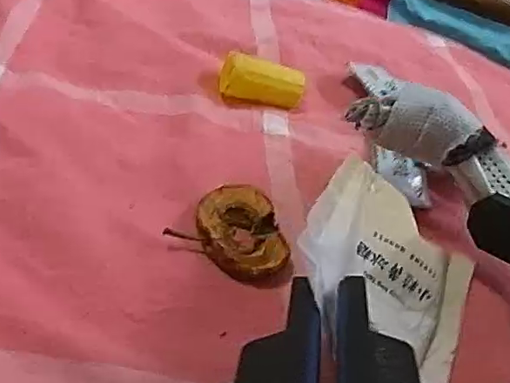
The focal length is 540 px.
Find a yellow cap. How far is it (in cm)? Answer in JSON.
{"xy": [245, 78], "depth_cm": 18.3}
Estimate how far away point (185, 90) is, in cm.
18.2
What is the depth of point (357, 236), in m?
0.140
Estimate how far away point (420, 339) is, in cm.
13.4
